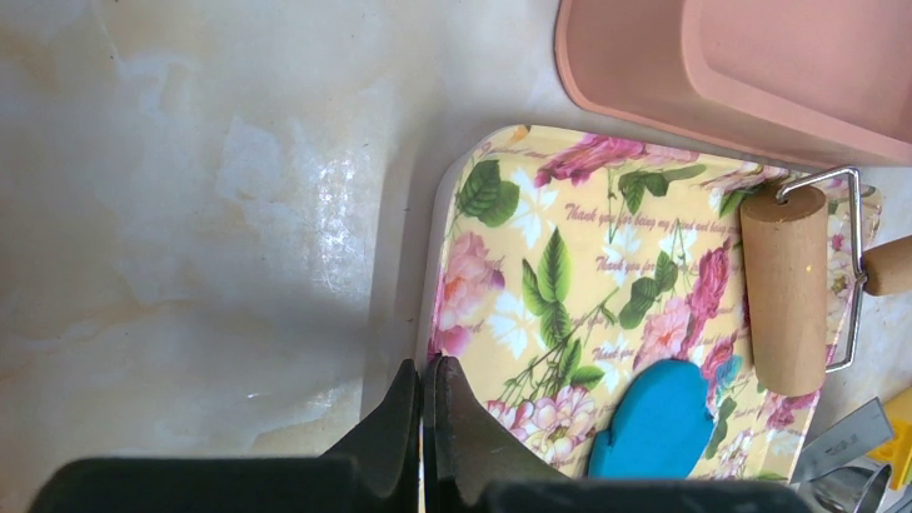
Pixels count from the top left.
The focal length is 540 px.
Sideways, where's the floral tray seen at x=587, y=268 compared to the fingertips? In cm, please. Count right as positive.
+5.4

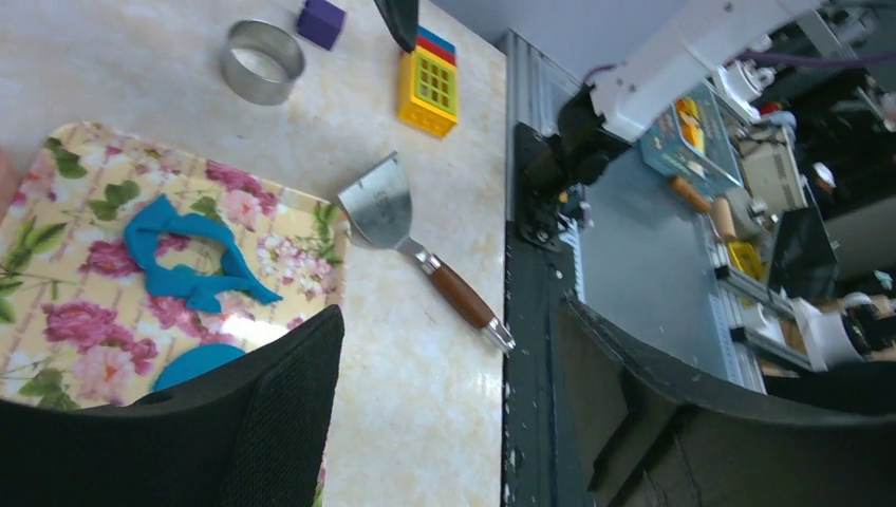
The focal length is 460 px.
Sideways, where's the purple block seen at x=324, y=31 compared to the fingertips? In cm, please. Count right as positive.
-13.9

